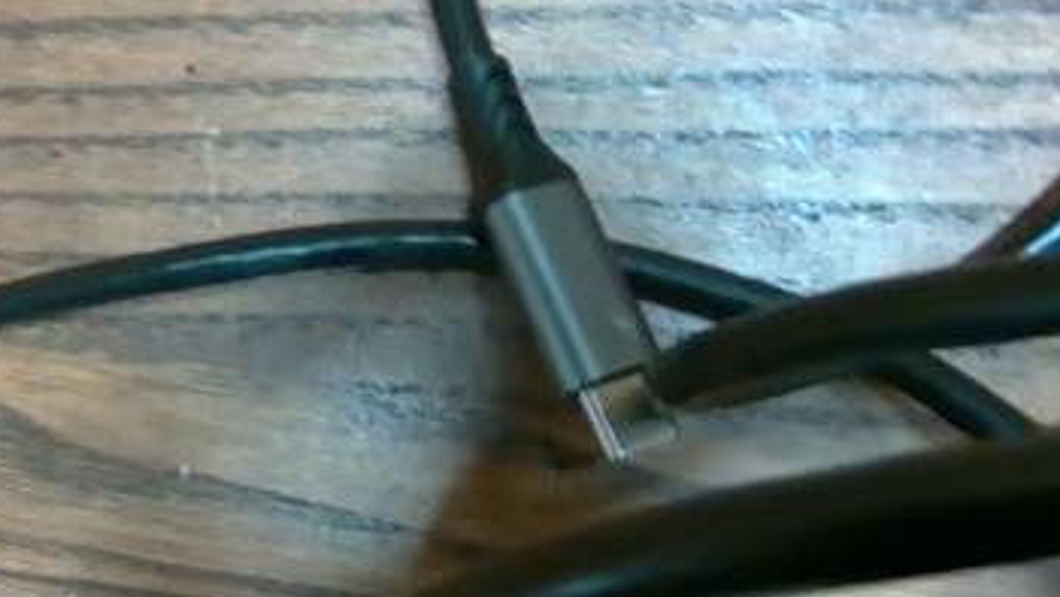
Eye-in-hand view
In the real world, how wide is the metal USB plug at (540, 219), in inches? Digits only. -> 0.4
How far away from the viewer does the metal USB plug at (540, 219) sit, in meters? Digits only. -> 0.100
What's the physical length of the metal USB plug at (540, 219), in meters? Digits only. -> 0.029
